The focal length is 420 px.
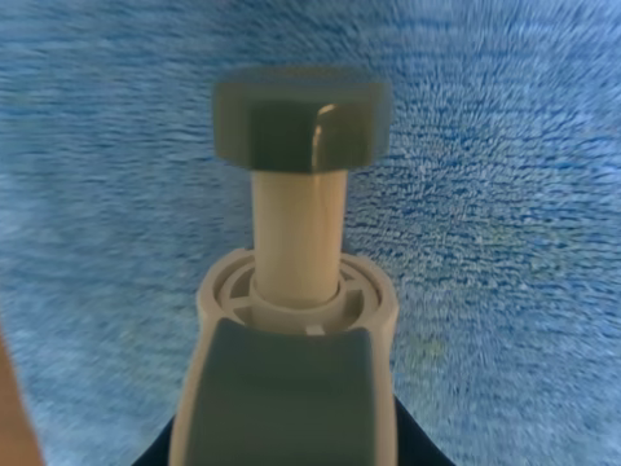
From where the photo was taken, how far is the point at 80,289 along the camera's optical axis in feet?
0.56

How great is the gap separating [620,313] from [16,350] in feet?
0.81

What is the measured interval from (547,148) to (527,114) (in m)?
0.01

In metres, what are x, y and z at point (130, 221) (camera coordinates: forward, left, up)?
(0.157, 0.070, 0.004)

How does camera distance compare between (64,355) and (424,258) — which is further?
(64,355)

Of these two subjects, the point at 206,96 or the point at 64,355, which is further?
the point at 64,355

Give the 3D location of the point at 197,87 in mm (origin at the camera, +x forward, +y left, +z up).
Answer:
(137, 38, 48)

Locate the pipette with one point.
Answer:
[293, 387]

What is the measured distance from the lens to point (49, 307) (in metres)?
0.18

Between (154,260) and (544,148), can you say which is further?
(154,260)

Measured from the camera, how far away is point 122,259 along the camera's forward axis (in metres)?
0.16

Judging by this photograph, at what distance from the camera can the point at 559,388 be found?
0.15 metres

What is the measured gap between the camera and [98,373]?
0.19 m

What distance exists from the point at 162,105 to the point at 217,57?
0.03 m

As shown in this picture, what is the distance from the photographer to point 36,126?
151 mm

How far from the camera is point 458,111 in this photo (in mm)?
127

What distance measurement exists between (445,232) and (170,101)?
0.333 ft

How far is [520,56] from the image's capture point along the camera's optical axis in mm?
120
